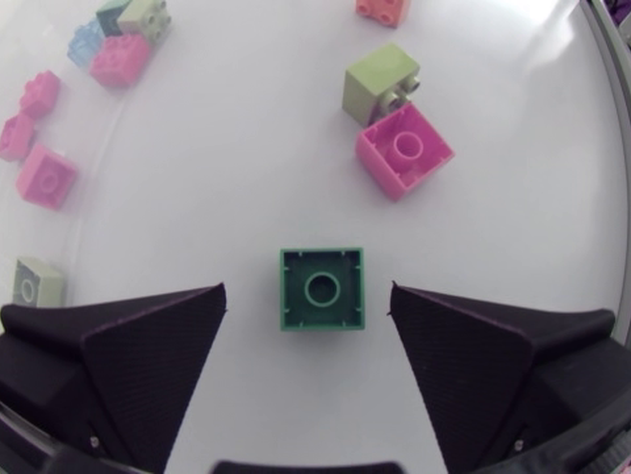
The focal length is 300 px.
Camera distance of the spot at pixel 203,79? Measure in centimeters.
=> roughly 14.9 cm
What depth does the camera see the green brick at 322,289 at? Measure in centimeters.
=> roughly 11.7 cm
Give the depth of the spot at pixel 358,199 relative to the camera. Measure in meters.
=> roughly 0.137 m
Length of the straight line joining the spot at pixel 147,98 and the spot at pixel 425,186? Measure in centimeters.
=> roughly 16.9 cm
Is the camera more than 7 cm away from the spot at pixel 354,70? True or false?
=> true
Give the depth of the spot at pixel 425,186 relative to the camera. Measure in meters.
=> roughly 0.137 m
